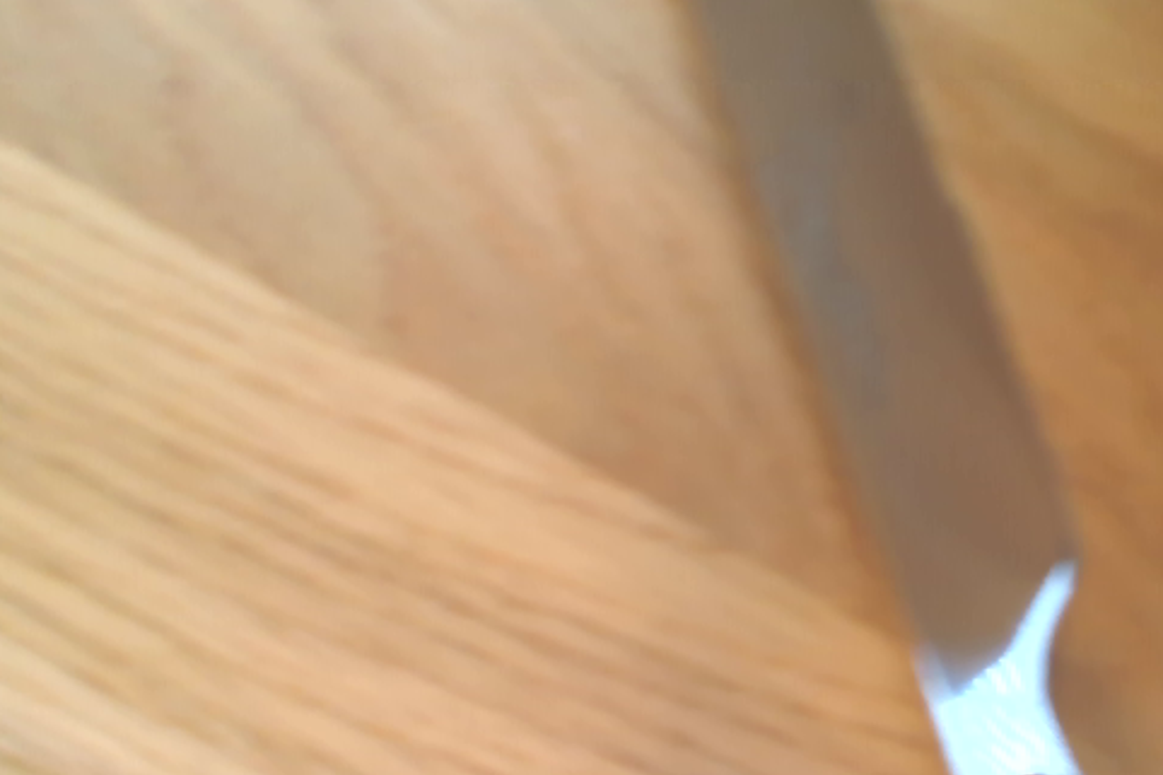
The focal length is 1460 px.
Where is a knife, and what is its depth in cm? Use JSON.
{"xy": [949, 459], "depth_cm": 14.0}
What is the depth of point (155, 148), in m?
0.14
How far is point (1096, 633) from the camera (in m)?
0.14
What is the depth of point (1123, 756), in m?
0.14
